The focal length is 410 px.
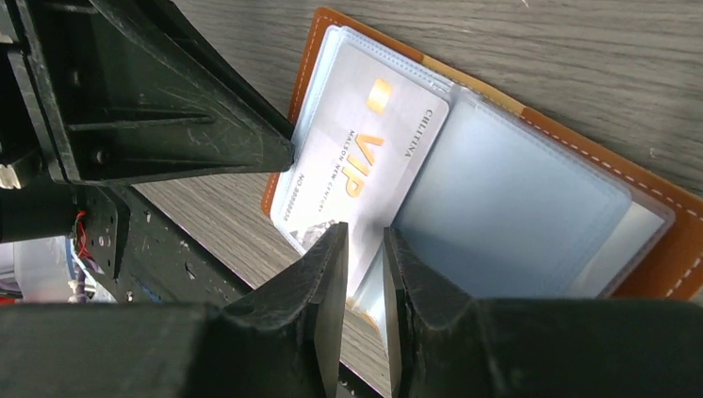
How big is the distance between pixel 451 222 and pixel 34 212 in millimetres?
370

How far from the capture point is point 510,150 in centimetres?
11.6

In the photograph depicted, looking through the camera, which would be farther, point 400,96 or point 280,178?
point 280,178

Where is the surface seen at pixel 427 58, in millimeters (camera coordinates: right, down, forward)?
(27, -50, 142)

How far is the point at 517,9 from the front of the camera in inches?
4.79

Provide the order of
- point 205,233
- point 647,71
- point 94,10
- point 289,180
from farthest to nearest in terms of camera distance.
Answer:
point 205,233 → point 289,180 → point 94,10 → point 647,71

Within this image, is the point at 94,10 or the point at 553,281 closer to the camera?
the point at 553,281

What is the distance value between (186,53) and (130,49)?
0.018 meters

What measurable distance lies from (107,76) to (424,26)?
0.115 metres

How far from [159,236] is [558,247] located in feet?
0.906

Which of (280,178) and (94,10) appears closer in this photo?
(94,10)

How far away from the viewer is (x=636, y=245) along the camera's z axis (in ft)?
0.317

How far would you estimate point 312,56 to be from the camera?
180 mm

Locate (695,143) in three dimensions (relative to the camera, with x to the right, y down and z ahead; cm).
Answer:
(8.5, -1.4, 9.6)

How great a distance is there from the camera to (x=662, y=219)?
0.093m

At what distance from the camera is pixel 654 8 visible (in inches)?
3.89

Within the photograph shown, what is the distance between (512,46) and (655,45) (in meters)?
0.038

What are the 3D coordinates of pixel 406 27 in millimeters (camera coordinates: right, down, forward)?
(21, -63, 149)

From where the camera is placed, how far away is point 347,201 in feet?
0.524

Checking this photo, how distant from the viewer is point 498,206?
11.9 cm

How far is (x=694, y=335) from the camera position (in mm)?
31

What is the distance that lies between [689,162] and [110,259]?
384 millimetres

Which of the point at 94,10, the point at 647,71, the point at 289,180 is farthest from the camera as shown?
the point at 289,180
